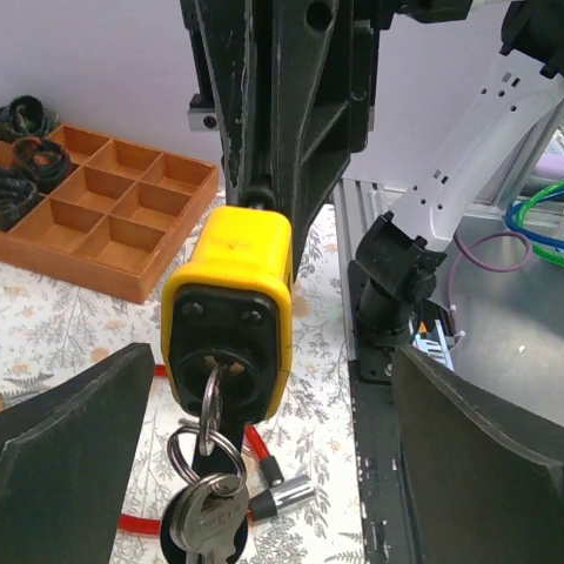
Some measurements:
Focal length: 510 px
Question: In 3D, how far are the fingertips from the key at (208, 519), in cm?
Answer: 6.2 cm

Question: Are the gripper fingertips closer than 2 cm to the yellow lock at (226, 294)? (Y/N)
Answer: N

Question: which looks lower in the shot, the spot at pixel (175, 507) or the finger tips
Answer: the spot at pixel (175, 507)

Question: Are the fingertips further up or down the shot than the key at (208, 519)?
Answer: up

